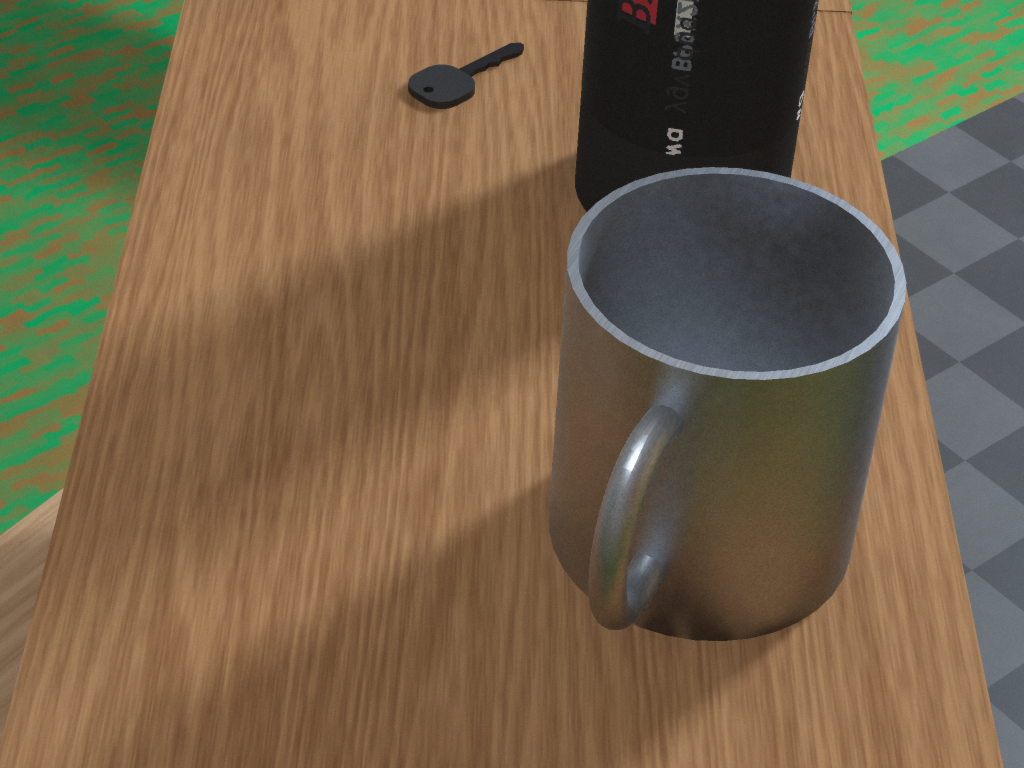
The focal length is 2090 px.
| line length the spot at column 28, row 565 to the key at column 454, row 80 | 33.6 centimetres |
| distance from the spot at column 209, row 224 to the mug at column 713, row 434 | 25.1 centimetres |
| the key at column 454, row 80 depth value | 78.4 centimetres |
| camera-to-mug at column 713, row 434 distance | 53.3 centimetres |
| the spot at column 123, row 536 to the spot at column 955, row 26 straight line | 252.0 centimetres |
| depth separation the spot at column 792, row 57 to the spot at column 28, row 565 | 28.7 centimetres |
